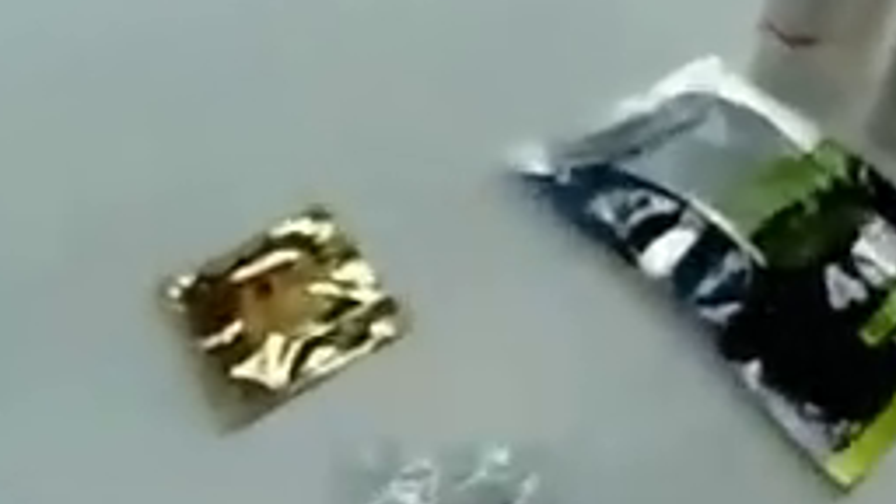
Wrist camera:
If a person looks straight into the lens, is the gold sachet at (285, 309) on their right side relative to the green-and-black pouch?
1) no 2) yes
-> 2)
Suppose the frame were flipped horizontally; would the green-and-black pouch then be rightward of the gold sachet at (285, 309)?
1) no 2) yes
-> 1)
